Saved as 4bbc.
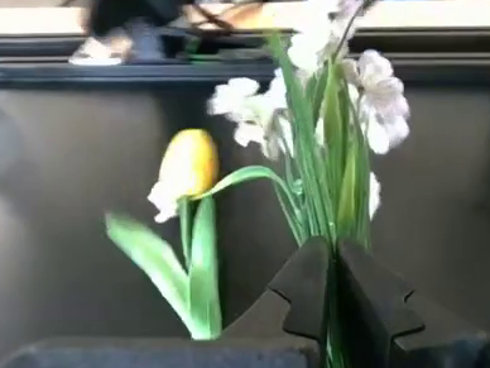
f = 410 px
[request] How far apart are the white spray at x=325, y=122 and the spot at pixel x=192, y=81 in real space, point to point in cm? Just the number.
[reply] 31.6
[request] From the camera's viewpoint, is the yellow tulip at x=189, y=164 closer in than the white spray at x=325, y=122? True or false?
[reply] False.
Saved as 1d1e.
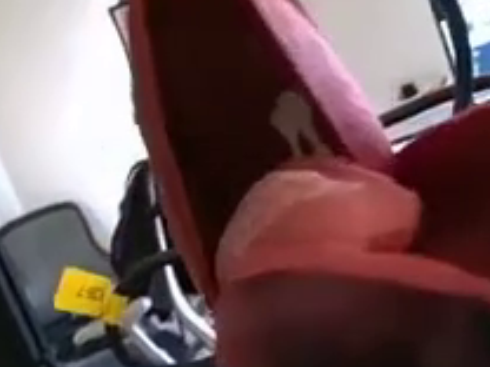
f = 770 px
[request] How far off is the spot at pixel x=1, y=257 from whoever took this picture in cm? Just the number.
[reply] 47.5
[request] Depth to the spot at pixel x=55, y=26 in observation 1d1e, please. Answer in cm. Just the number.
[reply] 350.6
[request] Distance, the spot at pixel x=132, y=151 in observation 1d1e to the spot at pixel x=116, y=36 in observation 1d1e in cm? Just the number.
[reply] 49.9
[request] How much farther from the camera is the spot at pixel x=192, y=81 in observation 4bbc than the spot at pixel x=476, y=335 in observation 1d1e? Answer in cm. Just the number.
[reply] 34.6
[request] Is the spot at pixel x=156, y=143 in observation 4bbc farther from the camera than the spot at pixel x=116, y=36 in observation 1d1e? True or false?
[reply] False.
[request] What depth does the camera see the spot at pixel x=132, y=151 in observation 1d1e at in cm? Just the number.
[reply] 347.6
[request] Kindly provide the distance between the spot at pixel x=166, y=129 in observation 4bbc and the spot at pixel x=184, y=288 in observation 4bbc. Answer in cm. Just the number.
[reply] 17.3
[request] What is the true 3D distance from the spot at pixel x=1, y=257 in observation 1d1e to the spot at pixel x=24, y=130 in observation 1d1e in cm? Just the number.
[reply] 324.3
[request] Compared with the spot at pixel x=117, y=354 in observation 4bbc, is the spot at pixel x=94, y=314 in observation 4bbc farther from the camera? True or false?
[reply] True.
